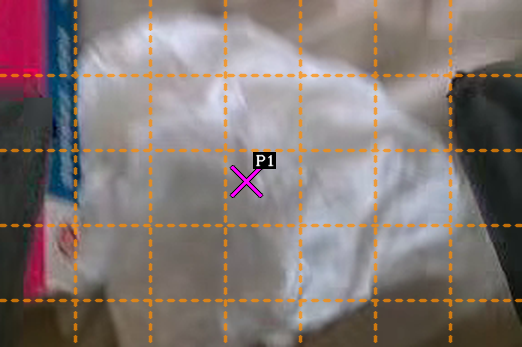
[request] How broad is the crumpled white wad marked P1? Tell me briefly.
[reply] The width of the crumpled white wad marked P1 is 6.0 centimetres.
